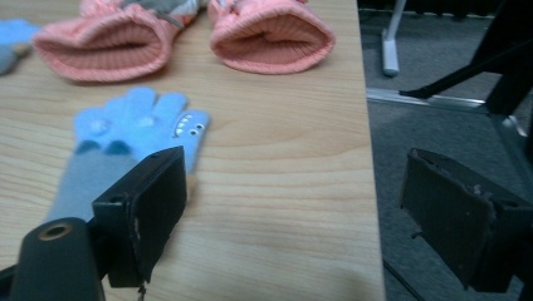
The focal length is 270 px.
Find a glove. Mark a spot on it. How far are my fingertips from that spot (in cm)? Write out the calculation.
Where the fingertips would meet: pixel (287, 166), depth ≈ 11.2 cm
Glove: pixel (273, 39), depth ≈ 22.1 cm
Forward = object depth - fingertip depth = 22.1 - 11.2 = 10.9 cm
Right of the fingertips ≈ -0.3 cm
Down from the fingertips ≈ -9.6 cm
Straight-line distance = √(forward² + right² + down²) = √(10.9² + (-0.3)² + (-9.6)²) = 14.5 cm
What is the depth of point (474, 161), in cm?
96.5
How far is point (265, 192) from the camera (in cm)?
14.7
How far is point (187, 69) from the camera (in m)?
0.238
